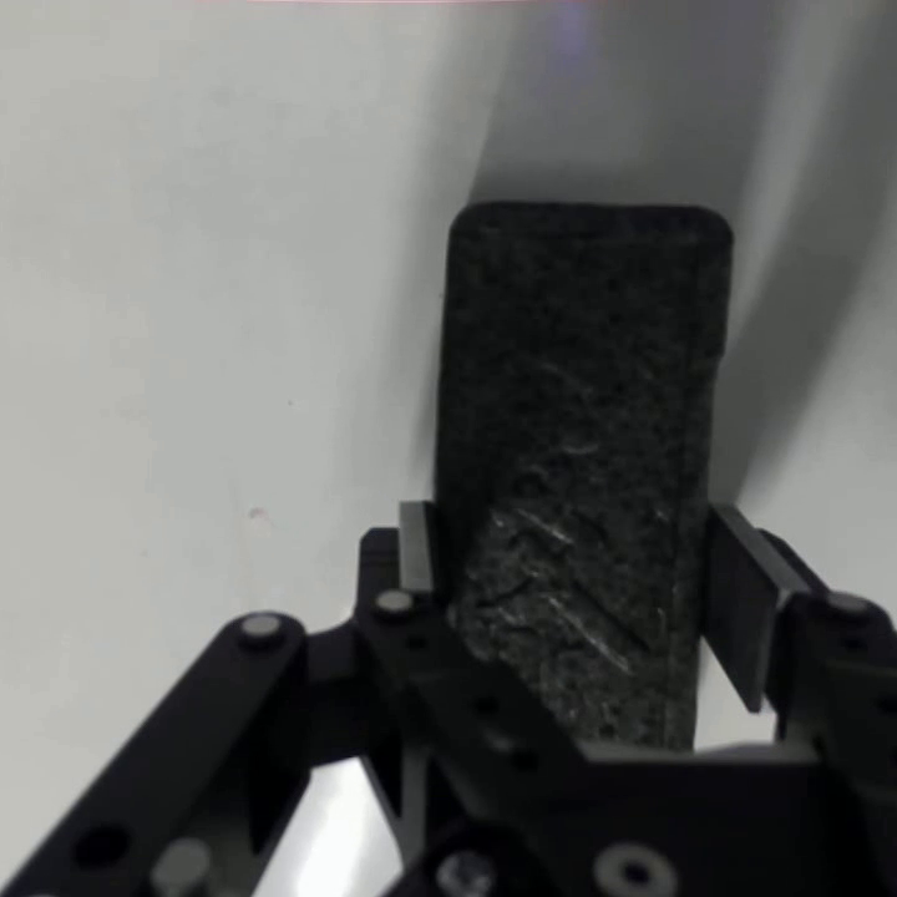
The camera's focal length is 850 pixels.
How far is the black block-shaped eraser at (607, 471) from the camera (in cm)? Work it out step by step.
True size ≈ 4.9 cm
Endpoints: (435, 458), (707, 480)
Size in pixels = √((707 - 435)² + (480 - 458)²) = 273 px
Depth = focal length × true size / size in pixels = 850 × 4.9 / 273 = 15.3 cm
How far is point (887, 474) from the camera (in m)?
0.176
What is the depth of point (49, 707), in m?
0.196
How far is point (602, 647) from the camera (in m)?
0.157
